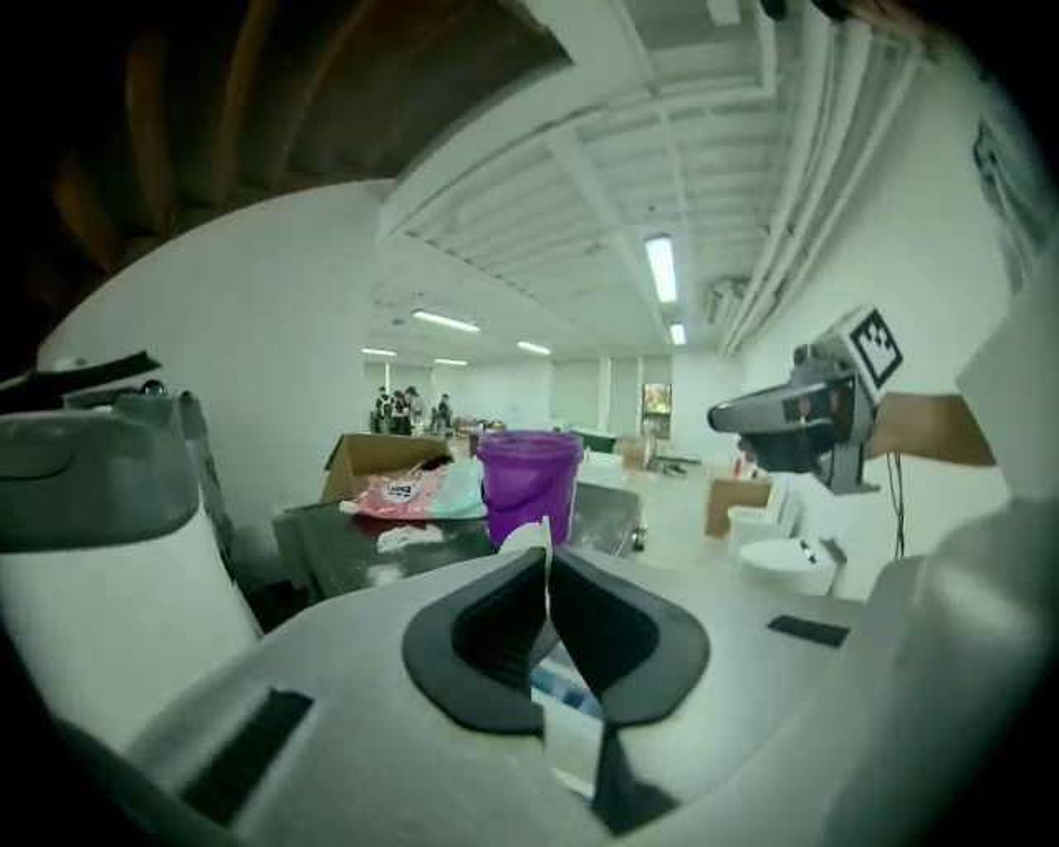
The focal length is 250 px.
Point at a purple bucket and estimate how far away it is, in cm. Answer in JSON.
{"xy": [531, 468], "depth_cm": 31.8}
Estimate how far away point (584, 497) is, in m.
0.57
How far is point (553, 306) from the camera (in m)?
3.74
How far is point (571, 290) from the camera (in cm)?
313.6
